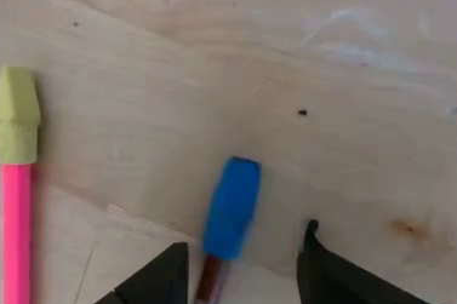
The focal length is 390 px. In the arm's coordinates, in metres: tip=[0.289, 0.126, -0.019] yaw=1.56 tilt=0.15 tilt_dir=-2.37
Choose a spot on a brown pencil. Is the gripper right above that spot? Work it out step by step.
Brown pencil: at (206, 297)
Going straight down, the gripper lands at: (243, 256)
Gap right in the image ≈ -0.009 m
Gap up in the image ≈ -0.009 m
Image right, in the arm's axes = (cos(yaw), sin(yaw)) = (cos(1.56), sin(1.56)) = (0.011, 1.000)
Image up, in the arm's axes = (-sin(yaw), cos(yaw)) = (-1.000, 0.011)
Move = gap right × image right + gap up × image up = -0.009 × (0.011, 1.000) + (-0.009) × (-1.000, 0.011) = (0.009, -0.009) m
New position = tip + move = (0.289, 0.126) + (0.009, -0.009) = (0.298, 0.117) m
Length of the move = √(0.009² + (-0.009)²) = 0.013 m
Lined up (within 0.02 m)? 0.013 < 0.02, so yes
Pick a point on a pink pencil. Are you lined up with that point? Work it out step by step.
Pink pencil: at (15, 231)
Going straight down, the gripper lands at: (243, 256)
Gap right in the image ≈ -0.060 m
Gap up in the image ≈ 0.008 m
Image right, in the arm's axes = (cos(yaw), sin(yaw)) = (cos(1.56), sin(1.56)) = (0.011, 1.000)
Image up, in the arm's axes = (-sin(yaw), cos(yaw)) = (-1.000, 0.011)
Move = gap right × image right + gap up × image up = -0.060 × (0.011, 1.000) + 0.008 × (-1.000, 0.011) = (-0.009, -0.060) m
New position = tip + move = (0.289, 0.126) + (-0.009, -0.060) = (0.280, 0.066) m
Length of the move = √((-0.009)² + (-0.060)²) = 0.061 m
Lined up (within 0.02 m)? 0.061 ≥ 0.02, so no
